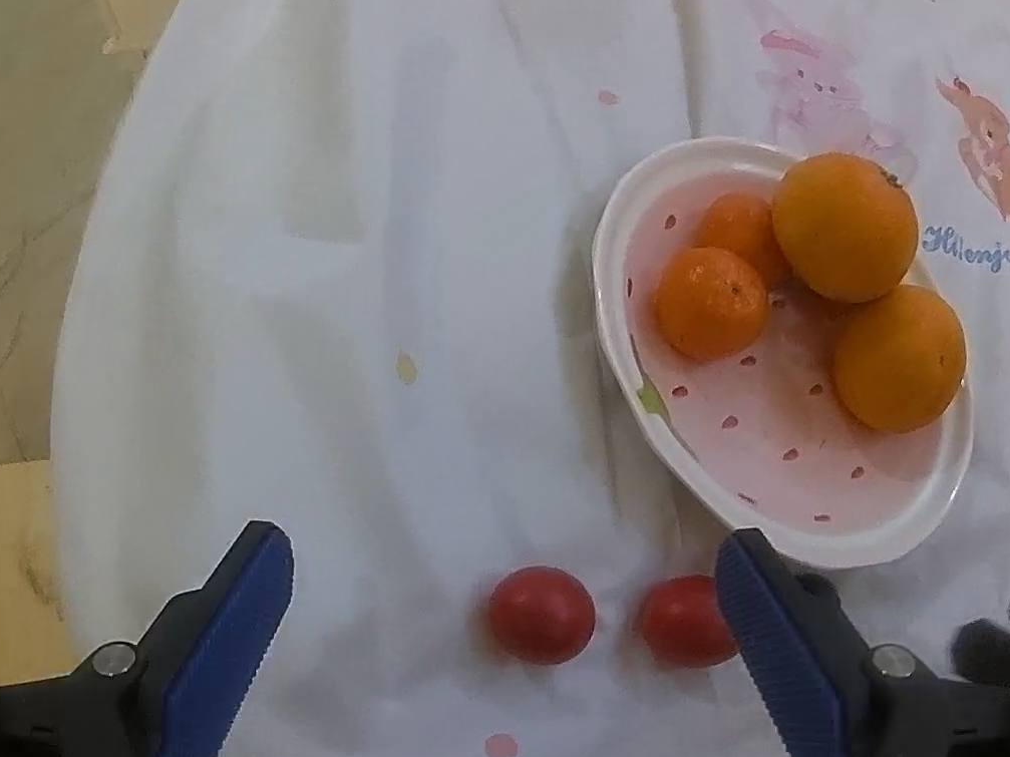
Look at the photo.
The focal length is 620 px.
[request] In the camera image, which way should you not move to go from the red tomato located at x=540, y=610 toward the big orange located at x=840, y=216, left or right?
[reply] left
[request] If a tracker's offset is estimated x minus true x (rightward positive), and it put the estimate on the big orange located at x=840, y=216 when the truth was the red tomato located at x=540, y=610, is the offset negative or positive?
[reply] positive
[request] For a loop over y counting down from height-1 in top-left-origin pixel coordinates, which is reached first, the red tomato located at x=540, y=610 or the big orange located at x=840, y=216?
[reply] the red tomato
